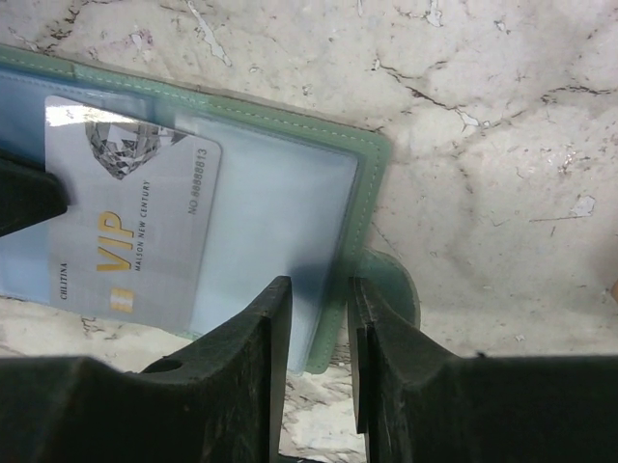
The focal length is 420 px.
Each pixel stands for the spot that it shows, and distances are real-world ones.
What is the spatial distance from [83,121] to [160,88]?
28 mm

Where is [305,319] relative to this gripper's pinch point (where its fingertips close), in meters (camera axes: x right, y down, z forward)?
(-0.006, 0.016, 0.017)

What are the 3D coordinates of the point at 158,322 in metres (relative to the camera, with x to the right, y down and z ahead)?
(-0.063, 0.038, 0.180)

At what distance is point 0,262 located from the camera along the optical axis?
0.178m

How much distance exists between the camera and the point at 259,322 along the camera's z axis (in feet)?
0.325

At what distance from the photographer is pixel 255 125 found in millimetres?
136

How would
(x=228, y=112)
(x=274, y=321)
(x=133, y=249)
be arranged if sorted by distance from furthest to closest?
1. (x=133, y=249)
2. (x=228, y=112)
3. (x=274, y=321)

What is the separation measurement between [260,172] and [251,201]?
0.036ft

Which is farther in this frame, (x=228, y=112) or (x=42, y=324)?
(x=42, y=324)

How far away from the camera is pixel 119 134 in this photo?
141 mm

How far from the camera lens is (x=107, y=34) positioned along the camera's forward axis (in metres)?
0.132

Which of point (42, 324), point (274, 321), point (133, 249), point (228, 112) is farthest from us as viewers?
point (42, 324)

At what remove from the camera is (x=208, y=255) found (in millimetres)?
158

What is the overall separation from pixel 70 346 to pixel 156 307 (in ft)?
0.213

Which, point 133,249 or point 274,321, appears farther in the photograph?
point 133,249

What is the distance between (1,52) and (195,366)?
0.130 metres

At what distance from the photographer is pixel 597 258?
13.8 centimetres

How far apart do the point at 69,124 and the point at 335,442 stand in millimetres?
182

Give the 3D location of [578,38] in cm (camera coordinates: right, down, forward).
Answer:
(7.4, -5.3, 10.9)

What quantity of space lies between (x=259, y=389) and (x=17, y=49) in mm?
133

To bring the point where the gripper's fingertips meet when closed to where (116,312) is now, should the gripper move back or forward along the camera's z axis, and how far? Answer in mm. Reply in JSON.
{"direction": "forward", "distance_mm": 31}

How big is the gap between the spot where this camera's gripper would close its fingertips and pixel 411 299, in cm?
3.8

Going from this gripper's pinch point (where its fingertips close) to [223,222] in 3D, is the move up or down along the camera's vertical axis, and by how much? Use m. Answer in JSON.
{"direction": "up", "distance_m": 0.023}

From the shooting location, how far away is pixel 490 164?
0.129 metres

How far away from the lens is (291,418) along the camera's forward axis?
0.675 feet

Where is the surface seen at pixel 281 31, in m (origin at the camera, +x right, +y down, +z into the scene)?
(-0.008, -0.058, 0.122)

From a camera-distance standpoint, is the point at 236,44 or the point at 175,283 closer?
the point at 236,44
